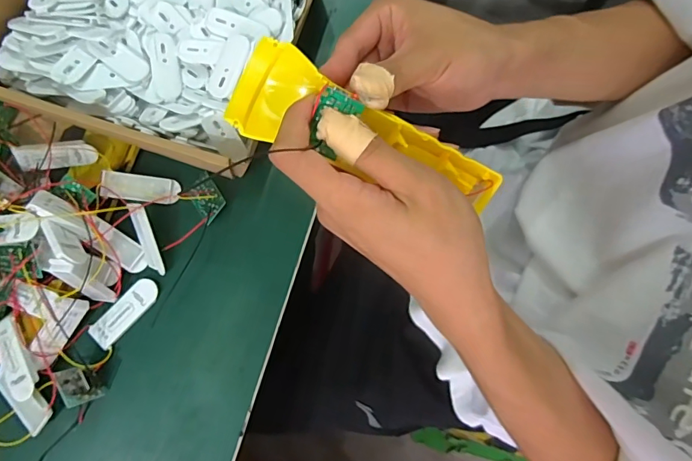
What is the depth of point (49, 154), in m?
0.335
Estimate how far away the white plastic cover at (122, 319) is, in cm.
33.9
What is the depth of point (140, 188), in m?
0.350
